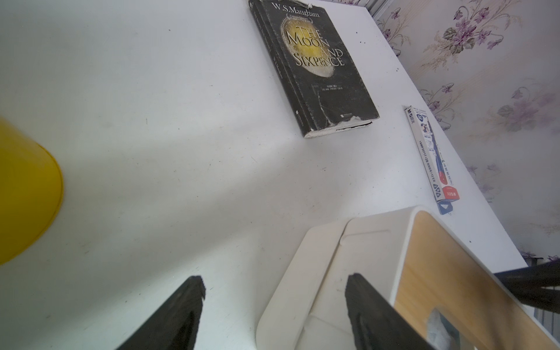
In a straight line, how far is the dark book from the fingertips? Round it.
~25cm
